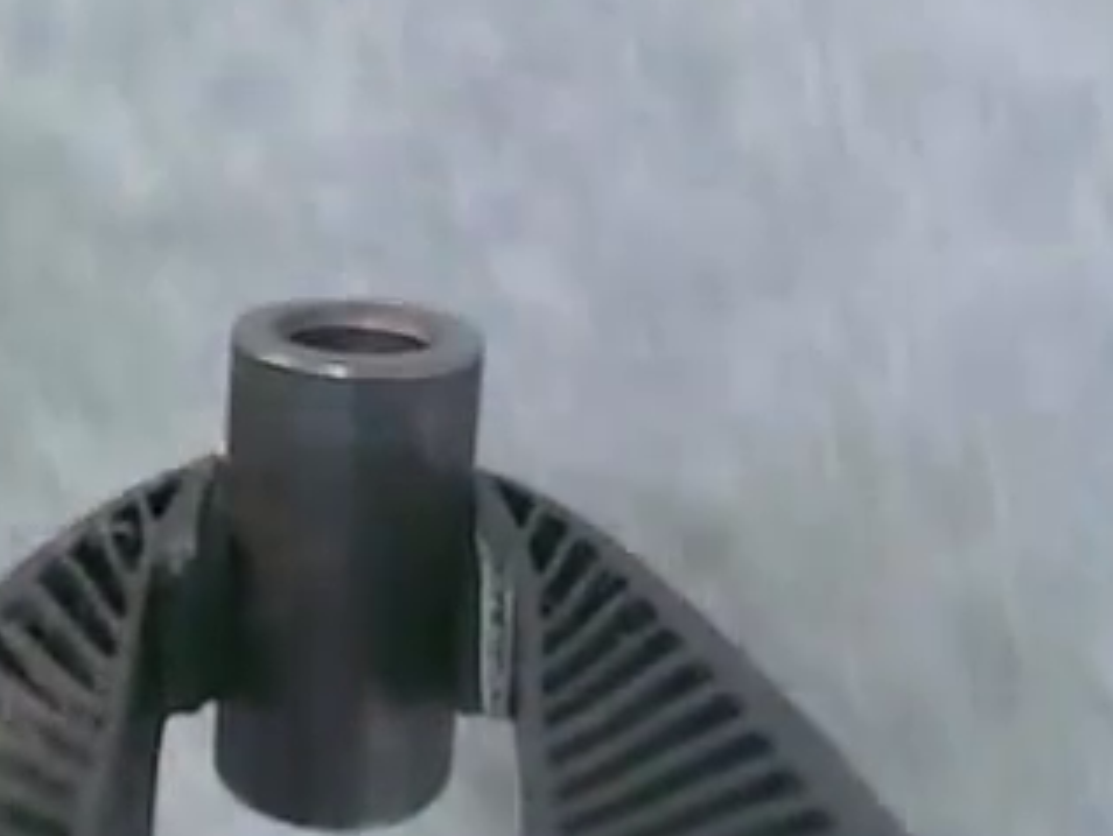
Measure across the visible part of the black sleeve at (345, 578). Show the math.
Physical size ≈ 4.1 cm
Edges: (343, 830), (349, 302)
Size in the image = sqrt((349 - 343)^2 + (830 - 302)^2) = 528 px
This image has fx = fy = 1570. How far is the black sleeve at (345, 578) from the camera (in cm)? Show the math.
Distance from the camera = focal length * physical size / size in the image = 1570 * 4.1 / 528 = 12.2 cm
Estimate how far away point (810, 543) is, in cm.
28.0
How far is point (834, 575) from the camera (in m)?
0.278
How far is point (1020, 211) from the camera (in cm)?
34.0
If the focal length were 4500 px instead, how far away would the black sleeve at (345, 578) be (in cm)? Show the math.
Distance from the camera = focal length * physical size / size in the image = 4500 * 4.1 / 528 = 34.9 cm
